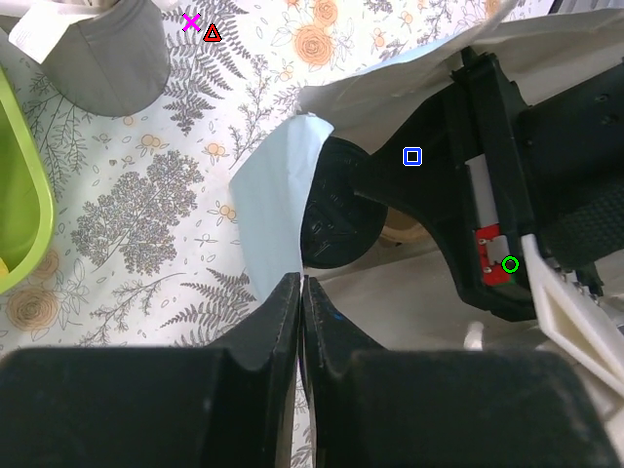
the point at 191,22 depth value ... 36.6 cm
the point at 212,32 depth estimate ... 37.1 cm
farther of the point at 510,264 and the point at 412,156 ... The point at 412,156
